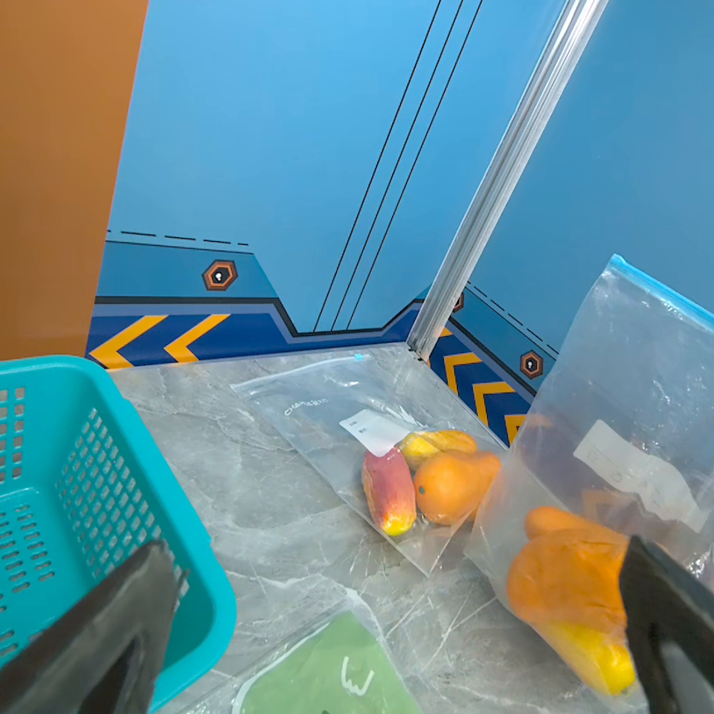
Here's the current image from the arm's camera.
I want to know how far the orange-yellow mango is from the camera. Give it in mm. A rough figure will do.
It's 389 mm away.
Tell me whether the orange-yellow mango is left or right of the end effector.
right
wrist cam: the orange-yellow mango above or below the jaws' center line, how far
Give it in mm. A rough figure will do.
Looks like 287 mm down.
